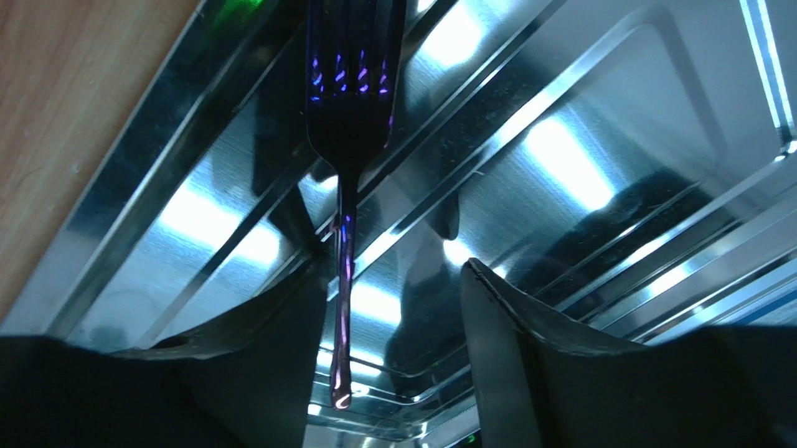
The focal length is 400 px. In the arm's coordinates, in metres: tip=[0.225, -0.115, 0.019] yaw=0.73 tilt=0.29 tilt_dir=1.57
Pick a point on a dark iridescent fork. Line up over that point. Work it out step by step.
Dark iridescent fork: pixel (348, 102)
Spot straight below the gripper: (388, 255)
Error right in the picture ≈ -0.011 m
Error up in the picture ≈ 0.064 m
Picture right, in the arm's axes = (cos(yaw), sin(yaw)) = (cos(0.73), sin(0.73)) = (0.745, 0.667)
Picture up, in the arm's axes = (-sin(yaw), cos(yaw)) = (-0.667, 0.745)
Move = error right · picture right + error up · picture up = -0.011 · (0.745, 0.667) + 0.064 · (-0.667, 0.745) = (-0.051, 0.040) m
Target = tip + move = (0.225, -0.115) + (-0.051, 0.040) = (0.174, -0.075) m
Length of the move = √((-0.051)² + 0.040²) = 0.065 m
Lined up before the move (within 0.02 m)? 0.065 ≥ 0.02, so no
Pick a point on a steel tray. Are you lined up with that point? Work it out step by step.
Steel tray: pixel (580, 158)
Spot straight below the gripper: (388, 255)
Error right in the picture ≈ 0.070 m
Error up in the picture ≈ 0.034 m
Picture right, in the arm's axes = (cos(yaw), sin(yaw)) = (cos(0.73), sin(0.73)) = (0.745, 0.667)
Picture up, in the arm's axes = (-sin(yaw), cos(yaw)) = (-0.667, 0.745)
Move = error right · picture right + error up · picture up = 0.070 · (0.745, 0.667) + 0.034 · (-0.667, 0.745) = (0.029, 0.072) m
Target = tip + move = (0.225, -0.115) + (0.029, 0.072) = (0.254, -0.043) m
Length of the move = √(0.029² + 0.072²) = 0.078 m
Lined up (within 0.02 m)? 0.078 ≥ 0.02, so no
